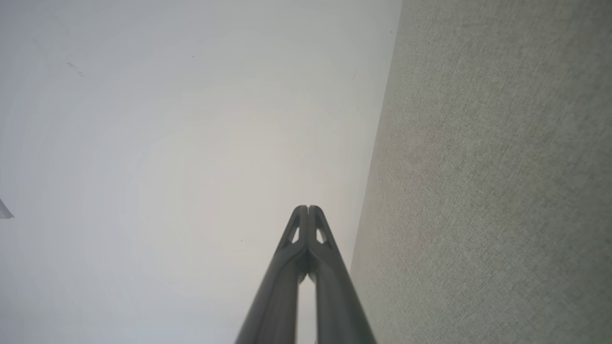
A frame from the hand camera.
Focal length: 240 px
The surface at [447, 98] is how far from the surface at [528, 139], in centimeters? approx. 8.3 centimeters
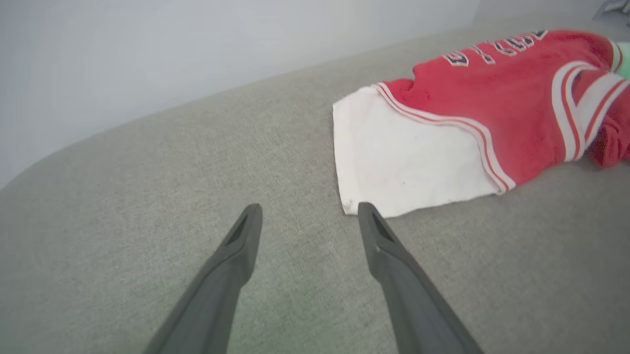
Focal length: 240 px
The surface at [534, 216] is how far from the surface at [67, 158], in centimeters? approx. 44.2 centimeters
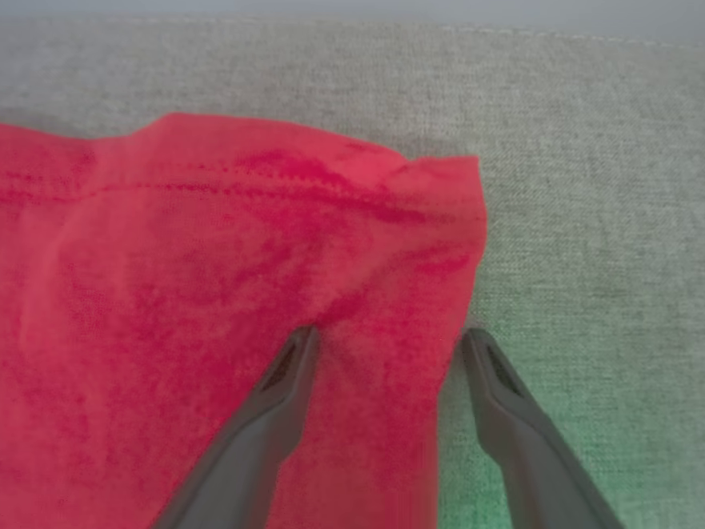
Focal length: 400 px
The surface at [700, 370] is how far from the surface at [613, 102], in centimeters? approx. 10.0 centimeters
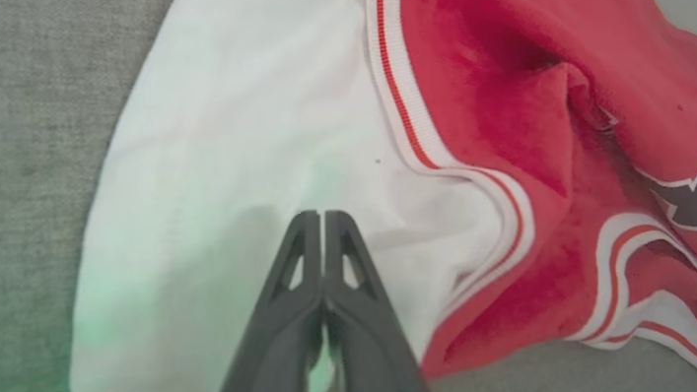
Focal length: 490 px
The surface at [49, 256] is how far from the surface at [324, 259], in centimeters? approx. 5.4 centimeters
